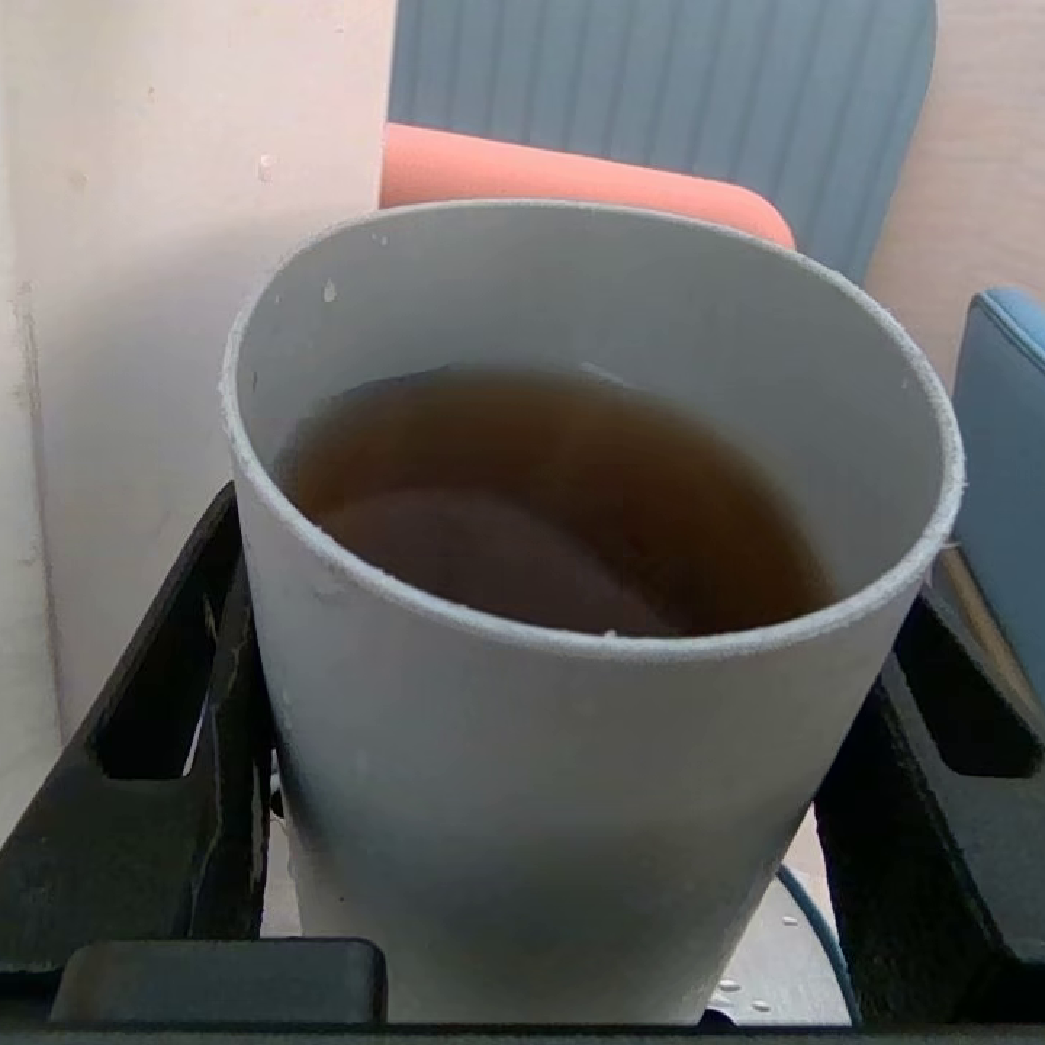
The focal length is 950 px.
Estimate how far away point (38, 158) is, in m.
0.10
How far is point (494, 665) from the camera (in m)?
0.06
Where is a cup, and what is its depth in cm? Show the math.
Location: (549, 781)
Edges: (254, 611), (904, 611)
Size in the image = 904 - 254 = 650 px
Physical size ~ 5.0 cm
Depth = focal length * physical size / size in the image = 950 * 5.0 / 650 = 7.3 cm
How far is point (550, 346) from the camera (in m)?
0.12
